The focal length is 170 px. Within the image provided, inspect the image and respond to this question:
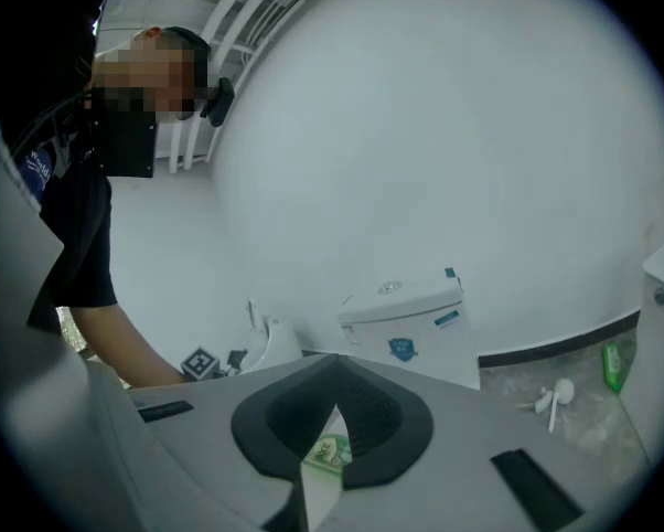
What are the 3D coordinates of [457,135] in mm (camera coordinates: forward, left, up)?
(649, -690, 738)

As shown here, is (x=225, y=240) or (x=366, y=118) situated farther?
(x=225, y=240)

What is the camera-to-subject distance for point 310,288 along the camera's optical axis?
1.820m

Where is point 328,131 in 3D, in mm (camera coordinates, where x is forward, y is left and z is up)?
(1083, 36, 1033)

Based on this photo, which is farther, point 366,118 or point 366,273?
point 366,273

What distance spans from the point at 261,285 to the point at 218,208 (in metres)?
1.794

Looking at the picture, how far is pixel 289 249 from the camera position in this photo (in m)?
1.821

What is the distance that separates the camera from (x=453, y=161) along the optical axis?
0.721m

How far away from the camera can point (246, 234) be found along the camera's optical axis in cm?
230.1

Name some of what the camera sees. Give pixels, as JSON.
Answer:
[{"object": "bottle", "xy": [329, 451]}]

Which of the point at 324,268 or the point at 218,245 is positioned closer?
the point at 324,268

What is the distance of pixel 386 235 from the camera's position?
114.0cm

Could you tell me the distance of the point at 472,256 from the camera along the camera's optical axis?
83.9cm

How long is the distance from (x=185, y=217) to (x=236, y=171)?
133.9 centimetres

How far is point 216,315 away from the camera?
2.411 meters

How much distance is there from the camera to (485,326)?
878 millimetres

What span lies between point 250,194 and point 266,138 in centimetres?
73.1

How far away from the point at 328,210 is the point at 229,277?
2329mm
